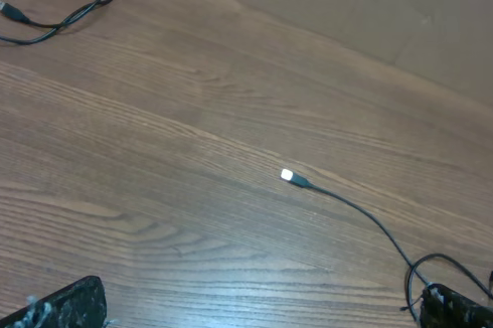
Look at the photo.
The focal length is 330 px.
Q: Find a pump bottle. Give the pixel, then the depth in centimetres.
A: not found
Q: Point to a silver plug, then give the depth in centimetres.
A: (288,176), 49 cm
